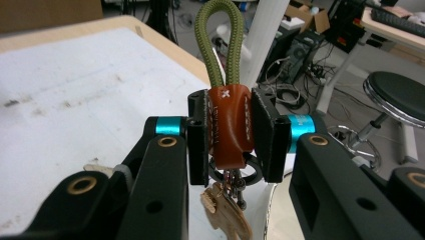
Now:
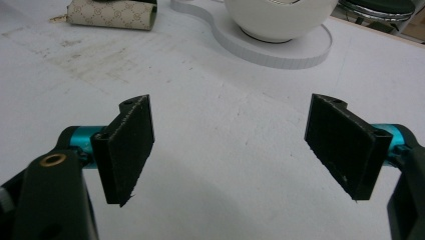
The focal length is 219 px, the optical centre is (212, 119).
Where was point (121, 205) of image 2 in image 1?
on the gripper
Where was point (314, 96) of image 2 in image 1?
on the gripper
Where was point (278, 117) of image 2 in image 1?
out of view
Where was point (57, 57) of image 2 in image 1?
out of view
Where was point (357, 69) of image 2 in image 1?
out of view
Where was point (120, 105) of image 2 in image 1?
on the gripper
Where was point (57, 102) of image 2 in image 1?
out of view
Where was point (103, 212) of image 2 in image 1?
out of view
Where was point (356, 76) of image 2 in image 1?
out of view
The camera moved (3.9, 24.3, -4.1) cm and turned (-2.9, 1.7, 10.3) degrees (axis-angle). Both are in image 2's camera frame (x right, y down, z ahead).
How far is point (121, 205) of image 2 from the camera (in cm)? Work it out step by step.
Same point in image 1: it moves with the camera, so can't triangulate
Estimated depth ≈ 7.6 cm
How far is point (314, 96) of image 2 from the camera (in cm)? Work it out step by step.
Same point in image 1: it moves with the camera, so can't triangulate
Estimated depth ≈ 10.3 cm
